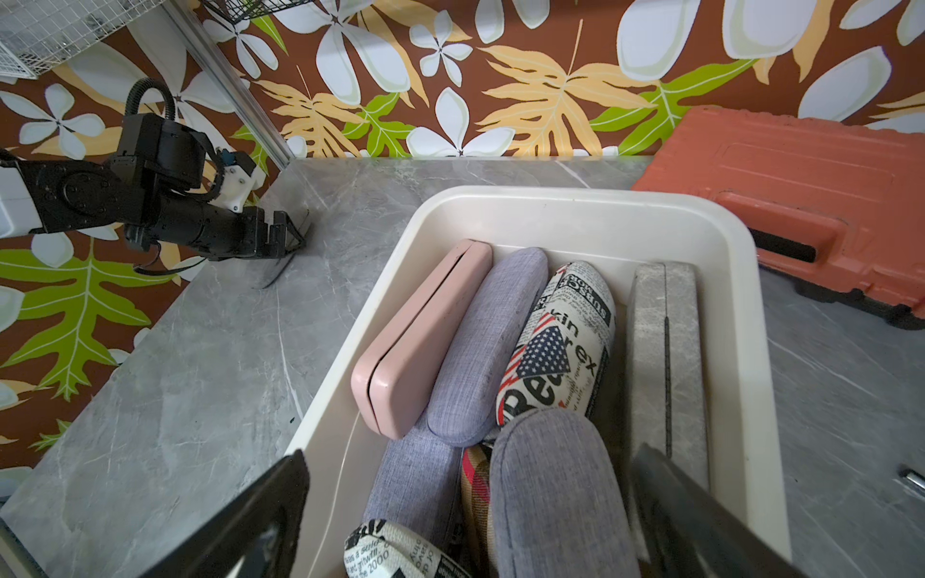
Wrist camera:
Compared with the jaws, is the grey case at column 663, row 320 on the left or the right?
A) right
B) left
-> A) right
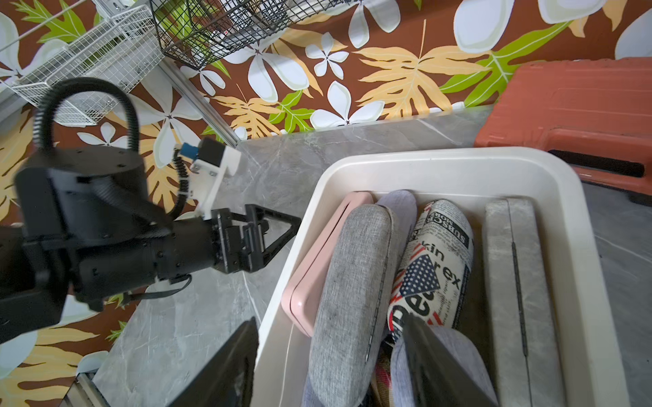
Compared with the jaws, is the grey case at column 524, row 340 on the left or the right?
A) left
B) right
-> B) right
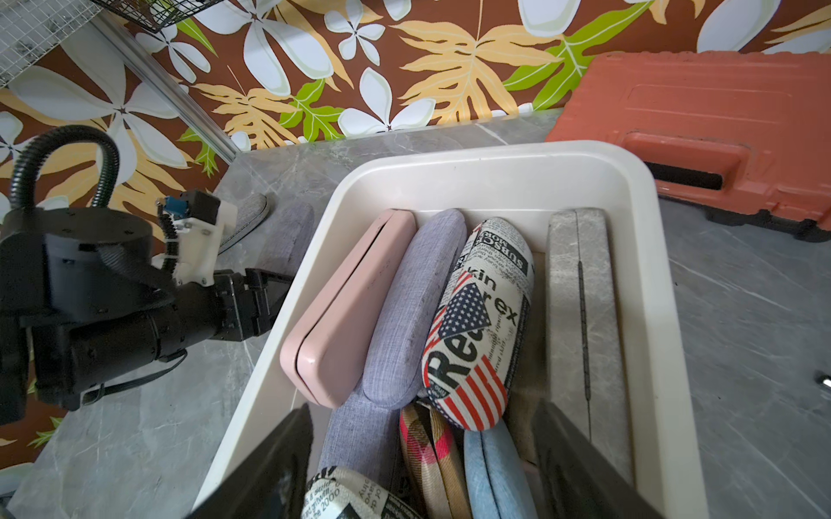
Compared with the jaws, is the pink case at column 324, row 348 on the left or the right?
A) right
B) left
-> B) left
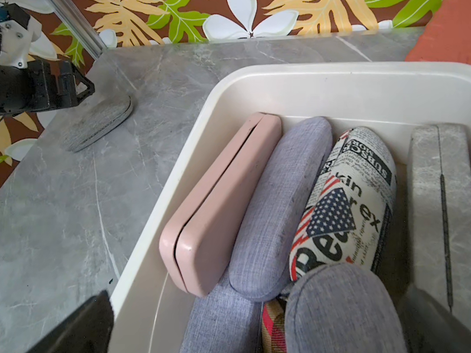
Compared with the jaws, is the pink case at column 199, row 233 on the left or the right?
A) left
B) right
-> A) left
